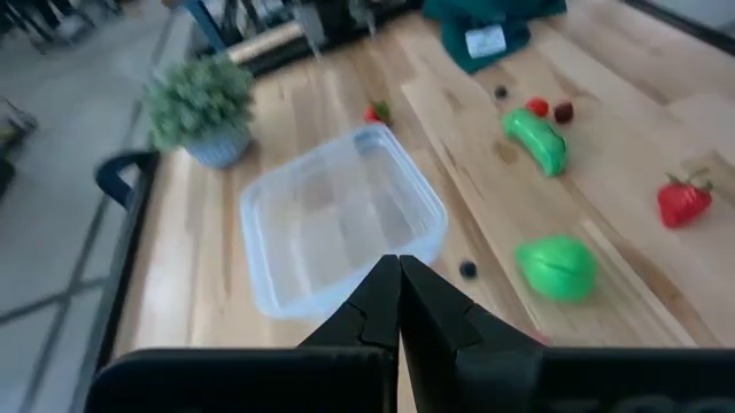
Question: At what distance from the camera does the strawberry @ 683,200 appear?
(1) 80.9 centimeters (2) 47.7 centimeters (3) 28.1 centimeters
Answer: (3)

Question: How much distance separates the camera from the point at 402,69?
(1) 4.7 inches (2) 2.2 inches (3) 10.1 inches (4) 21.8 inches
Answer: (4)

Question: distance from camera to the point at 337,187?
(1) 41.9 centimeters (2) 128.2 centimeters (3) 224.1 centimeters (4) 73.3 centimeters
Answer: (1)

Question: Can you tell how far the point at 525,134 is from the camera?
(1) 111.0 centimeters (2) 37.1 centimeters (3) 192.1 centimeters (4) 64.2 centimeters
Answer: (2)

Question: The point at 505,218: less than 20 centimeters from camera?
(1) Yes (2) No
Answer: (2)

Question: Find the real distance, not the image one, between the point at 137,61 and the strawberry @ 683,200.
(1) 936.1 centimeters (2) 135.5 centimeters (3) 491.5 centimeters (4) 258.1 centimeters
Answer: (3)

